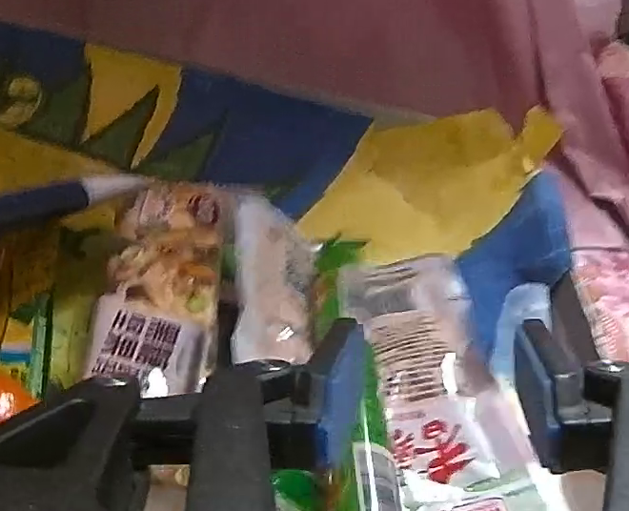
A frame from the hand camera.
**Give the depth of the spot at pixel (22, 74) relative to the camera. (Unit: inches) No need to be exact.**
It's roughly 13 in from the lens.

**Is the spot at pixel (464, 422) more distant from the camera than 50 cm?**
no

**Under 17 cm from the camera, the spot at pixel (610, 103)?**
no

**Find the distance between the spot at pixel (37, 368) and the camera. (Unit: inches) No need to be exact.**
8 in or so.

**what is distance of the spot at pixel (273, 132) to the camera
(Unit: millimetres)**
Depth: 348 mm.

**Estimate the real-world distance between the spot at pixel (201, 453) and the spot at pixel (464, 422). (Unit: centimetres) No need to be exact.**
I get 14 cm.

